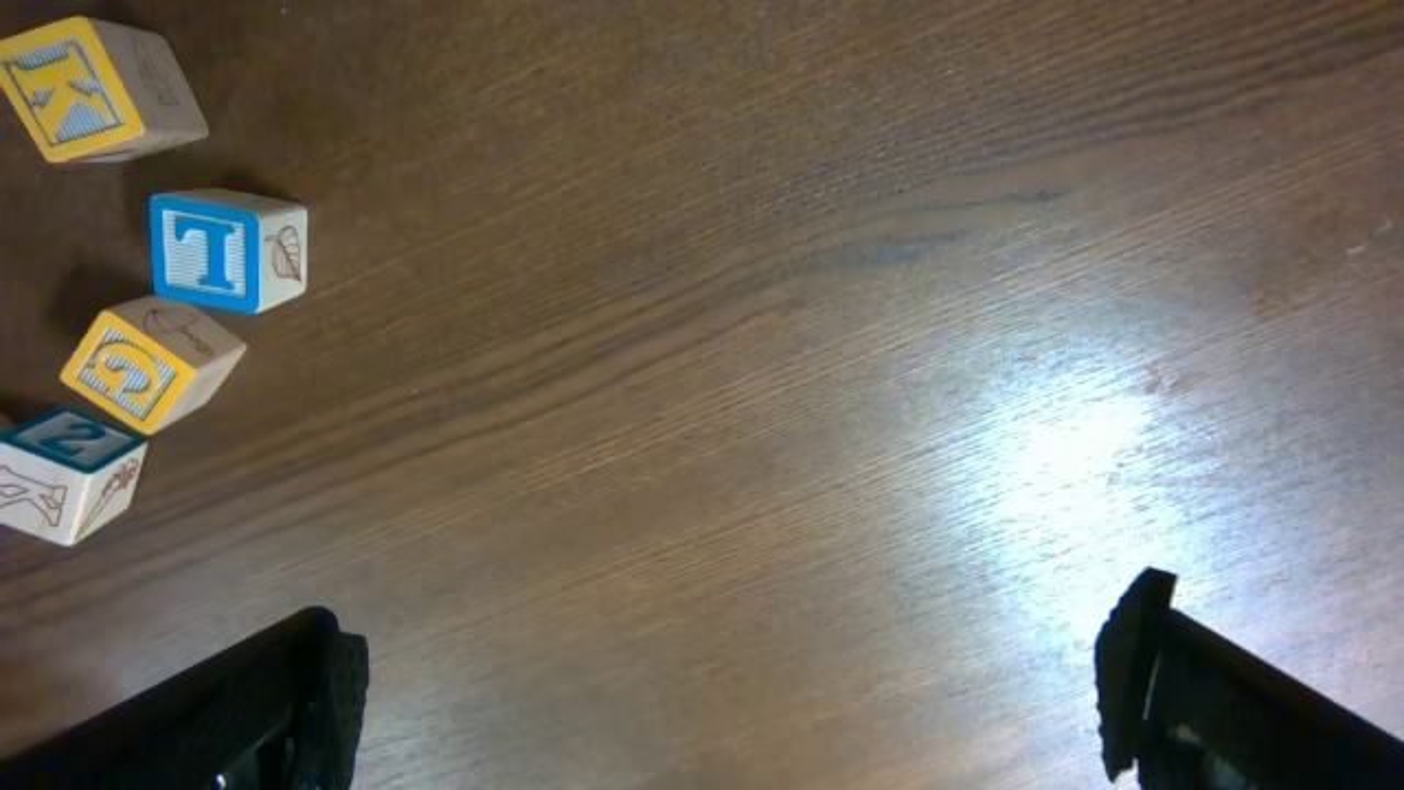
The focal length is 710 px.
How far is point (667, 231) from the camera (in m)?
0.24
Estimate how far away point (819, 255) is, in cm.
24.9
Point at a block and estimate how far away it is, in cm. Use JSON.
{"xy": [154, 360], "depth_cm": 21.9}
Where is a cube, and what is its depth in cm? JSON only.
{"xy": [71, 457], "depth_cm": 23.5}
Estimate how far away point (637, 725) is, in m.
0.31
